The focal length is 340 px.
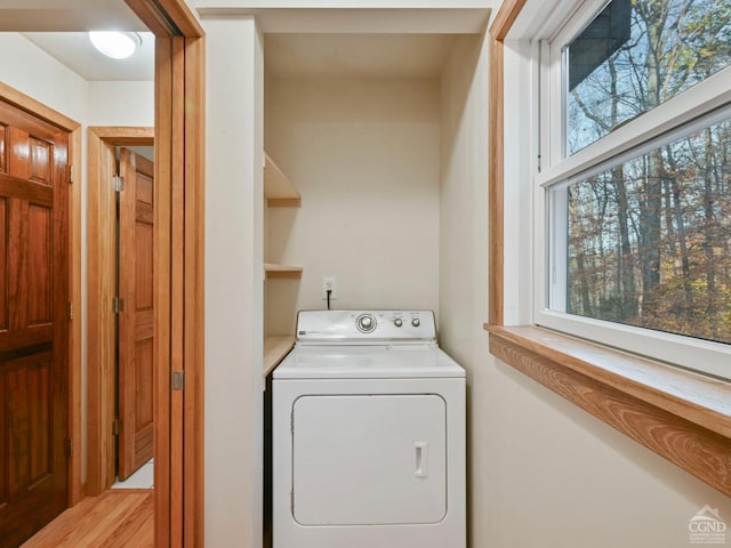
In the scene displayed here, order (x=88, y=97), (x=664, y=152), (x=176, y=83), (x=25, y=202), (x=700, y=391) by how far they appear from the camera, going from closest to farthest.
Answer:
1. (x=700, y=391)
2. (x=664, y=152)
3. (x=176, y=83)
4. (x=25, y=202)
5. (x=88, y=97)

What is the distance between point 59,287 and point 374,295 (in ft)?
5.22

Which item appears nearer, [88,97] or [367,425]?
[367,425]

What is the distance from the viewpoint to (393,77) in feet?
6.76

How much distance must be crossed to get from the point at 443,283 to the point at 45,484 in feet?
7.21

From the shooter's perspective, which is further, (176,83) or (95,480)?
(95,480)

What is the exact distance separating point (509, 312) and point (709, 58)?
30.2 inches

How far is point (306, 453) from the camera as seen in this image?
134cm

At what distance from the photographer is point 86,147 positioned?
1.78 meters

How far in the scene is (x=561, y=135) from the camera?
108cm

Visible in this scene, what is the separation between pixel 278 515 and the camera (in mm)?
1342

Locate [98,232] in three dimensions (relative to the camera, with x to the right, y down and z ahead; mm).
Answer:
(-1387, -217, 1783)

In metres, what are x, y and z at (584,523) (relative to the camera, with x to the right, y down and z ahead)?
(0.48, 0.54, 0.75)

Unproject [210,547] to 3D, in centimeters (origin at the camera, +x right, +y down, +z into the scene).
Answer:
(-57, 100, 125)

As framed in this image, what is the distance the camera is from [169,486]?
4.02 feet

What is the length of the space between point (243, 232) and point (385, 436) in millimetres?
955

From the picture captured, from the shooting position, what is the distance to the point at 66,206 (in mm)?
1688

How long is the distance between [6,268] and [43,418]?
2.50ft

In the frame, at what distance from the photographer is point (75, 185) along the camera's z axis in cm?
175

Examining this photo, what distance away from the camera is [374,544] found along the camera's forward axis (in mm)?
1342

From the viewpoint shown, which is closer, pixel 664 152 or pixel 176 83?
pixel 664 152

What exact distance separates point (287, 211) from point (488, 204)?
126cm

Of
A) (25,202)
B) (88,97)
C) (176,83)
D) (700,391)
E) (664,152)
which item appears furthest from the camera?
(88,97)
